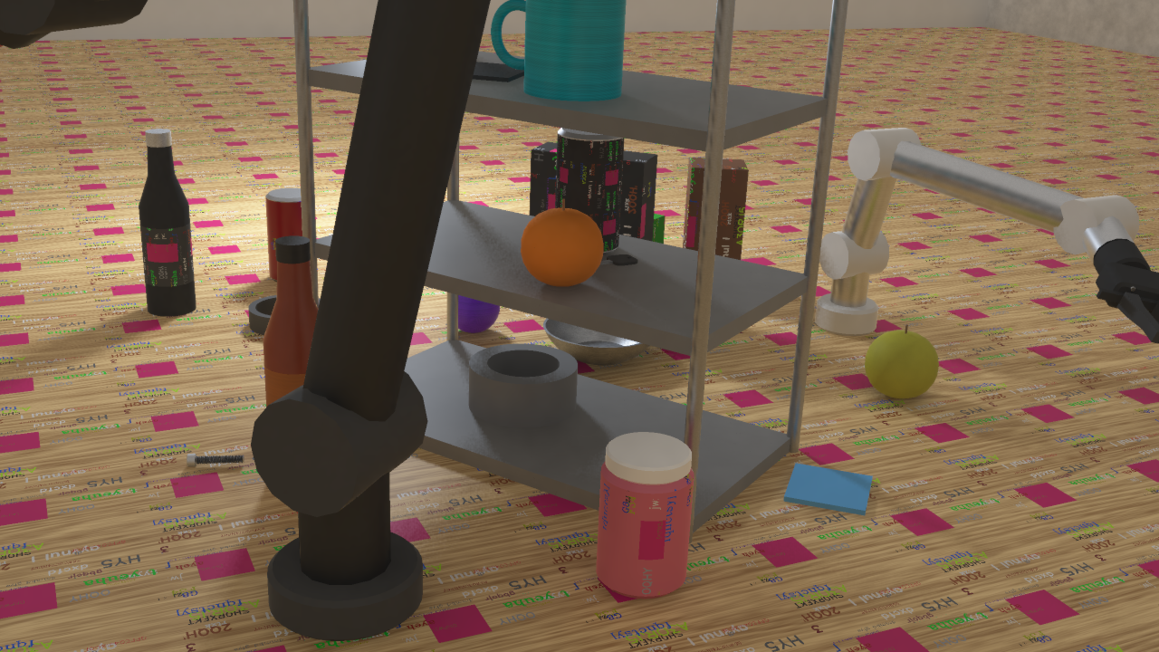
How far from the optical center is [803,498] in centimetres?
115.1

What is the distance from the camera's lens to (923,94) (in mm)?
3508

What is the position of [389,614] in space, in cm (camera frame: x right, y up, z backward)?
(-14.3, -21.7, -92.5)

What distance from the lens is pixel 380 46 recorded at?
77.1 cm

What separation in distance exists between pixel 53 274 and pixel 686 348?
3.479ft

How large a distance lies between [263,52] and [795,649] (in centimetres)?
326.4

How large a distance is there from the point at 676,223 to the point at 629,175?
1.690ft

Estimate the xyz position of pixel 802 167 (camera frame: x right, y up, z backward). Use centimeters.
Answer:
(46.1, 32.8, -253.8)

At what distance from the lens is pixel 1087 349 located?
1.576 metres

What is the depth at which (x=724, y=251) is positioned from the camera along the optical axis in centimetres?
168.1

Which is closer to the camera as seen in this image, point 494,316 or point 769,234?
point 494,316

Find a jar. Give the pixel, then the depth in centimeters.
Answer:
(645, 514), 95.6 centimeters

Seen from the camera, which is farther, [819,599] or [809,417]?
[809,417]

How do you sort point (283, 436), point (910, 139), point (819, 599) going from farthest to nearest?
point (910, 139)
point (819, 599)
point (283, 436)

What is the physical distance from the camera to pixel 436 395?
131.8cm

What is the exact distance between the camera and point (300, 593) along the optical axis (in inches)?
35.98

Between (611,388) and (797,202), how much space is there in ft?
3.327

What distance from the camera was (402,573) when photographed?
94.5cm
